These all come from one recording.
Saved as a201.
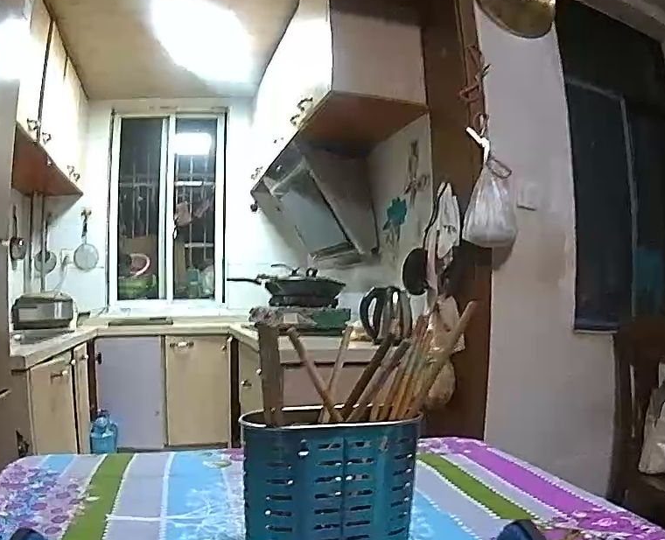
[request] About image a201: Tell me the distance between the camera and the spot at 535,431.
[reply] Looks like 161 cm.
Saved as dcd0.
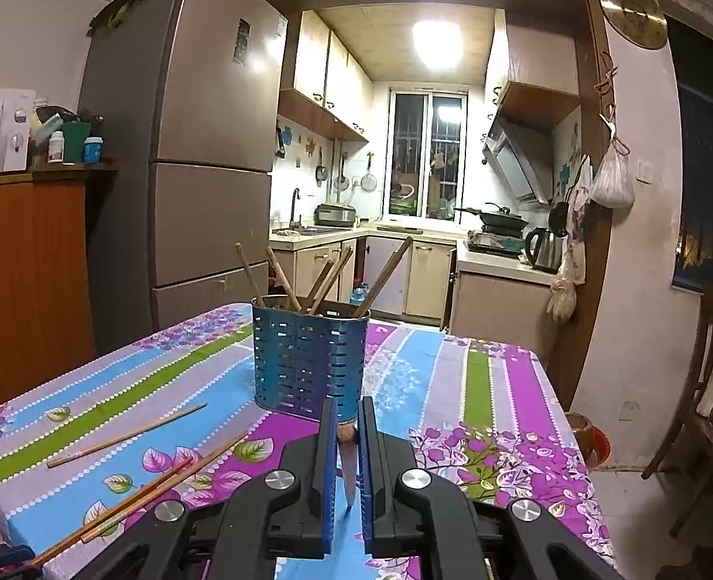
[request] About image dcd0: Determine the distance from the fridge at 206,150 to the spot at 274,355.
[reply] My estimate is 81 cm.
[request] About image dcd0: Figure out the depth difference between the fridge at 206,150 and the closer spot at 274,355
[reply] The fridge at 206,150 is farther by 53 cm.
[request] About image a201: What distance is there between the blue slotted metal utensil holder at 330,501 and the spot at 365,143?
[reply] It's about 216 cm.
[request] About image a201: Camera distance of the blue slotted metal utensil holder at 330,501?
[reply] Somewhere near 39 cm.
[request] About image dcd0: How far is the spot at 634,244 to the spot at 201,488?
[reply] Close to 151 cm.
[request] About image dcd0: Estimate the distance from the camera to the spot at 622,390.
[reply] The depth is 119 cm.
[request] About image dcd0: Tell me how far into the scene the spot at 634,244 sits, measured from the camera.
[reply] About 108 cm from the camera.
